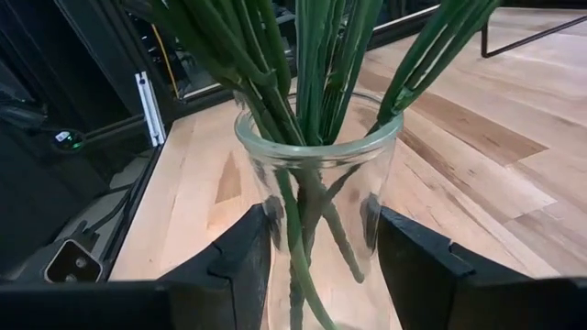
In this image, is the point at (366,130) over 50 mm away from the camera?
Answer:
yes
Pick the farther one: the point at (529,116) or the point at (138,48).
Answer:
The point at (138,48) is deeper.
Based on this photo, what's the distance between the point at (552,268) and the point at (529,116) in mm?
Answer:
Around 181 mm, point to point.
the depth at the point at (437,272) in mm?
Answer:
65 mm from the camera.
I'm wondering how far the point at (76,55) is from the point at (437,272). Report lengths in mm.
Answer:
roughly 2945 mm
